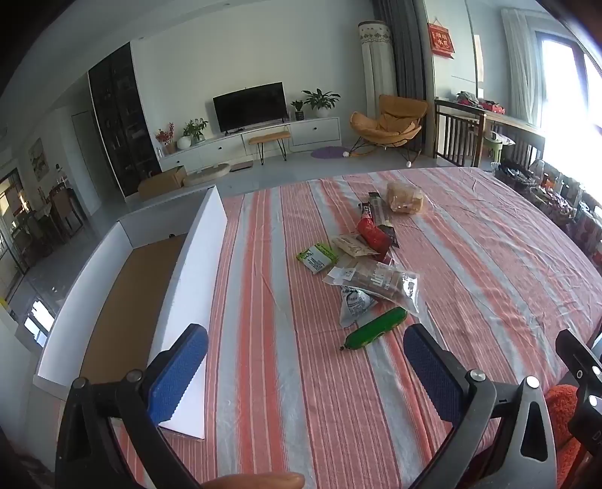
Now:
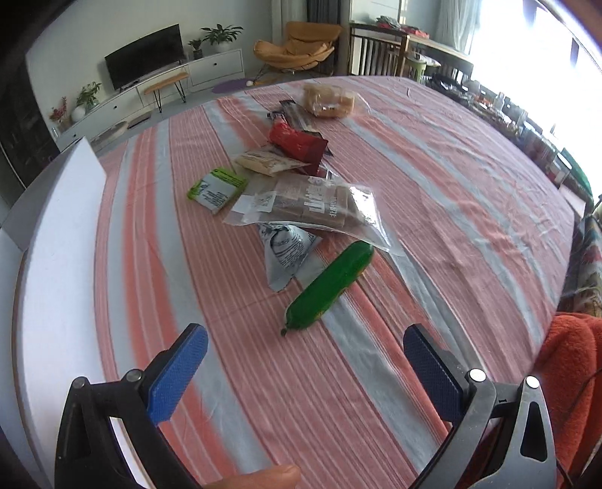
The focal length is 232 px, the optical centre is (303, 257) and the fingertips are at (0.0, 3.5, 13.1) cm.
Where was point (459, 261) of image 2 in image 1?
[468, 330]
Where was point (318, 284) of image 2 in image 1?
[368, 327]
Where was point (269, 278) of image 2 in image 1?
[341, 319]
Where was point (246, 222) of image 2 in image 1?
[334, 284]
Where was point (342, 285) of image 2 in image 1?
[382, 330]
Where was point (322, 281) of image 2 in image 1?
[371, 325]
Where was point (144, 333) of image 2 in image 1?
[250, 336]
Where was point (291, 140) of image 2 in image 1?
[371, 234]
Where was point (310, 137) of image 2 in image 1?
[383, 234]
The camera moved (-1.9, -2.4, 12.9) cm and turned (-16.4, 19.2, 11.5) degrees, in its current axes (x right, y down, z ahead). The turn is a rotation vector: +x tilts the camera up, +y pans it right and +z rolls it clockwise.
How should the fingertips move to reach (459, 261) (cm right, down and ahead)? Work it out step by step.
Same point in image 1: (468, 330)
Lens distortion: too large to triangulate
Depth ≈ 20.2 cm
Right of the camera ≈ 16.2 cm
Down from the camera ≈ 0.4 cm
Offset = (right, down, depth) − fingertips = (16.2, 0.4, 20.2) − (0.0, 3.5, 13.1) = (16.2, -3.1, 7.1) cm
Would the fingertips close on that exact spot? no
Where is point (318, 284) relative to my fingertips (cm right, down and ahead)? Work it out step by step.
Same point in image 1: (368, 327)
Lens distortion: too large to triangulate
Depth ≈ 17.5 cm
Right of the camera = (x − centre x) × depth ÷ focal length = (318 − 303) × 17.5 ÷ 232 = 1.1 cm
Down from the camera = (y − centre y) × depth ÷ focal length = (284 − 257) × 17.5 ÷ 232 = 2.0 cm
Offset = (right, down, depth) − fingertips = (1.1, 2.0, 17.5) − (0.0, 3.5, 13.1) = (1.1, -1.5, 4.4) cm
Would the fingertips close on that exact spot? no
